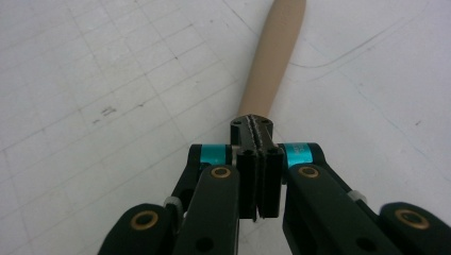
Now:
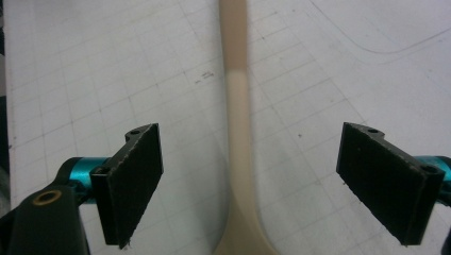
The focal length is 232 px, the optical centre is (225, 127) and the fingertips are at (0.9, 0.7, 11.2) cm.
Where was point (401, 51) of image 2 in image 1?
[331, 63]
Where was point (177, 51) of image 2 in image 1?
[70, 82]
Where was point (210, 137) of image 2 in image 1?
[111, 195]
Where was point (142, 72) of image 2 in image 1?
[24, 114]
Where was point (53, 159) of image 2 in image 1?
out of view
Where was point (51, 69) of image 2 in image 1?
out of view
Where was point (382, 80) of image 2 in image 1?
[312, 100]
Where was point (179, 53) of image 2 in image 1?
[73, 85]
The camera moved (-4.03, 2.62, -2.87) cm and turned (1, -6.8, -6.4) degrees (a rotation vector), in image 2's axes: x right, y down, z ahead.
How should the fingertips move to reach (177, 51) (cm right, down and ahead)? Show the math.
In image 1: (70, 82)
Lens distortion: small
Without the rotation = (70, 82) rotated by (-1, 6.8, 6.4) degrees = (113, 75)
Disparity in x = 113 - 177 = -64 px
Pixels from centre = 113 - 225 = -112 px
Depth = (focal length * move right - pixels from centre * move ahead) / disparity = (232 * (-4.03) - (-112) * (-2.87)) / (-64) = (-934.96 - 321.44) / (-64) = -1256.4 / (-64) = 19.6 cm
Right of the camera = (x - centre x) * depth / focal length = (177 - 225) * 19.6 / 232 = -4.1 cm
Down from the camera = (y - centre y) * depth / focal length = (51 - 127) * 19.6 / 232 = -6.4 cm
From the fingertips = (right, down, depth) - fingertips = (-4.1, -6.4, 19.6) - (0.9, 0.7, 11.2) = (-5.0, -7.1, 8.4) cm
Would closing now pinch that exact spot? no
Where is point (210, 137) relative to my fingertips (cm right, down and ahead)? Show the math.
In image 1: (111, 195)
Lens distortion: small
Without the rotation = (111, 195) rotated by (-1, 6.8, 6.4) degrees = (136, 185)
Disparity in x = 136 - 210 = -74 px
Pixels from centre = 136 - 225 = -89 px
Depth = (focal length * move right - pixels from centre * move ahead) / disparity = (232 * (-4.03) - (-89) * (-2.87)) / (-74) = (-934.96 - 255.43) / (-74) = -1190.39 / (-74) = 16.1 cm
Right of the camera = (x - centre x) * depth / focal length = (210 - 225) * 16.1 / 232 = -1.0 cm
Down from the camera = (y - centre y) * depth / focal length = (137 - 127) * 16.1 / 232 = 0.7 cm
From the fingertips = (right, down, depth) - fingertips = (-1.0, 0.7, 16.1) - (0.9, 0.7, 11.2) = (-1.9, 0.0, 4.9) cm
Would closing now pinch that exact spot? no
